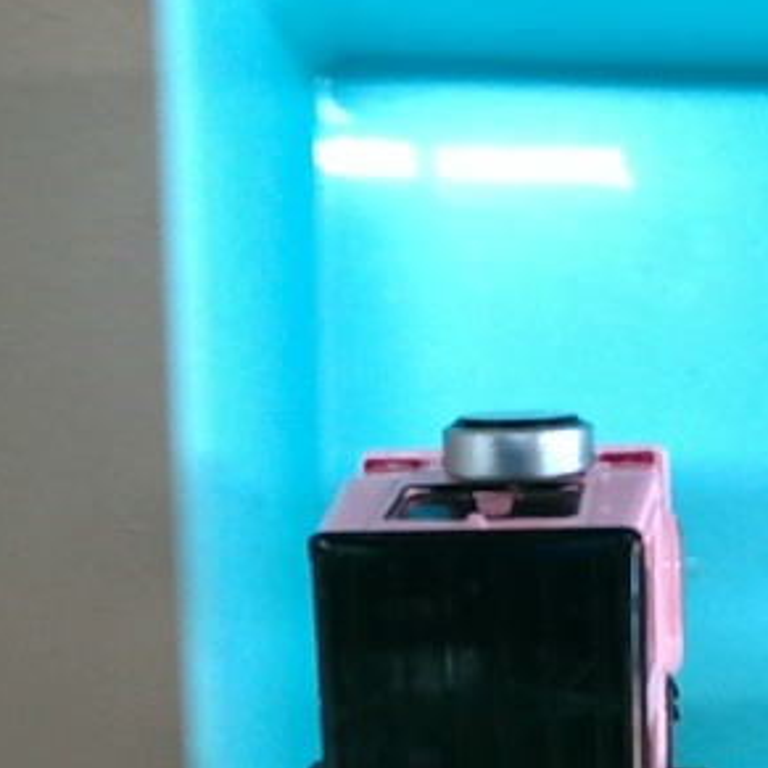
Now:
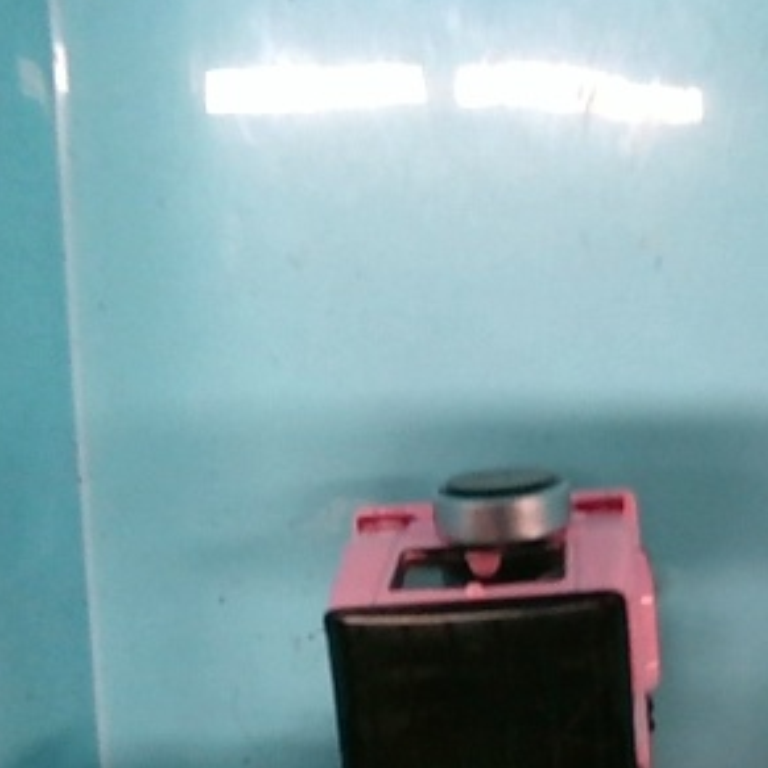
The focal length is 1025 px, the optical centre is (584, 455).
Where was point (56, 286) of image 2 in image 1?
[318, 398]
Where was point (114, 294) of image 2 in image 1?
[351, 402]
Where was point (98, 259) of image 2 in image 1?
[342, 381]
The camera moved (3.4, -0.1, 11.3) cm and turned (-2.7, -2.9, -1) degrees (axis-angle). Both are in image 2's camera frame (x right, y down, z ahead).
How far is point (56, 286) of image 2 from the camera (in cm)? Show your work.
Same point in image 1: (318, 398)
Lens distortion: small
With the camera's turn undone = (318, 398) rotated by (2.7, 2.9, 1) degrees = (373, 346)
Parallax in x = 373 - 56 = 317 px
Pixels from centre = 373 - 584 = -211 px
Depth = (focal length * move right - pixels from centre * move ahead) / parallax = (1025 * 3.4 - (-211) * 11.3) / 317 = (3485 - (-2384.3)) / 317 = 5869.3 / 317 = 18.5 cm
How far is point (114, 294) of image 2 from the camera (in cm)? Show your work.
Same point in image 1: (351, 402)
Lens distortion: small
With the camera's turn undone = (351, 402) rotated by (2.7, 2.9, 1) degrees = (406, 351)
Parallax in x = 406 - 114 = 292 px
Pixels from centre = 406 - 584 = -178 px
Depth = (focal length * move right - pixels from centre * move ahead) / parallax = (1025 * 3.4 - (-178) * 11.3) / 292 = (3485 - (-2011.4)) / 292 = 5496.4 / 292 = 18.8 cm
